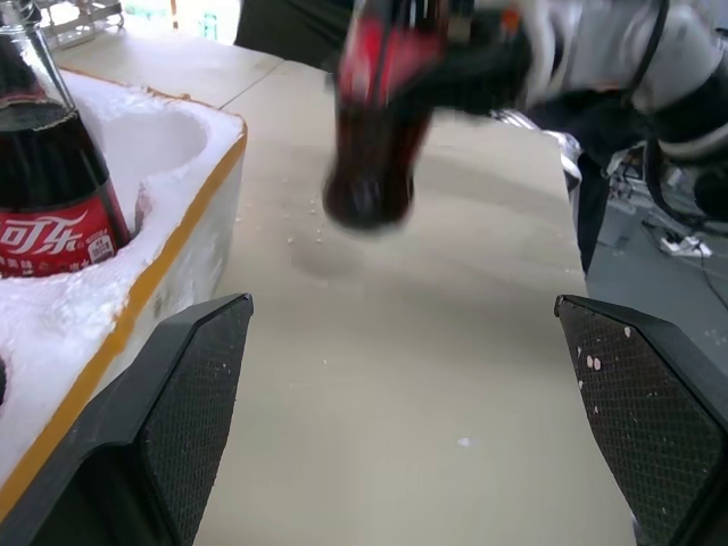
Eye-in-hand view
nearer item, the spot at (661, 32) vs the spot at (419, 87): The spot at (419, 87).
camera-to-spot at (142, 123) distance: 9.8 in.
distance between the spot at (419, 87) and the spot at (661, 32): 6.4 in.
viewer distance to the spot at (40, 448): 5.0 in.
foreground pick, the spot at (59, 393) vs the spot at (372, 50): The spot at (59, 393).
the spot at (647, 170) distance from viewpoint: 14.3 in.
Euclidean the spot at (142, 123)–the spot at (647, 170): 14.7 in.
